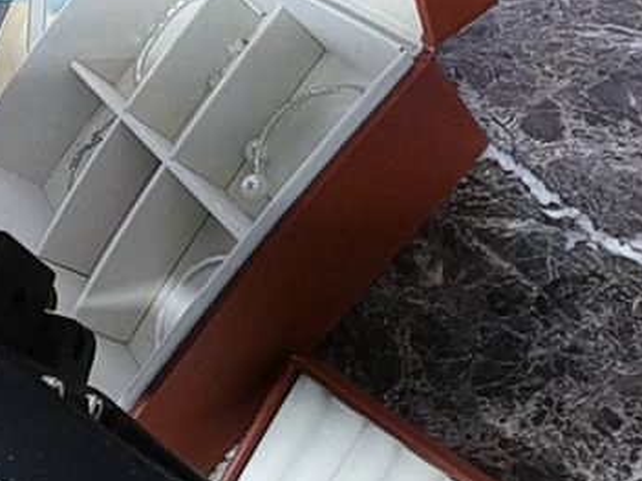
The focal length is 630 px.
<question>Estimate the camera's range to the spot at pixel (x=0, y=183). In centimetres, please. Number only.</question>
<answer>32.2</answer>
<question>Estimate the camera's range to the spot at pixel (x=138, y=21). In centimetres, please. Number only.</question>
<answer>34.3</answer>
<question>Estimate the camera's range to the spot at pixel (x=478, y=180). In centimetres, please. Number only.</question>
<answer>21.9</answer>
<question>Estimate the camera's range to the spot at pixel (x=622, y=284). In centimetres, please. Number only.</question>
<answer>18.0</answer>
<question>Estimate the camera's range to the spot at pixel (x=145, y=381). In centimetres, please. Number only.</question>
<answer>18.7</answer>
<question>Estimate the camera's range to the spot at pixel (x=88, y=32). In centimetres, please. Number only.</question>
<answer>32.7</answer>
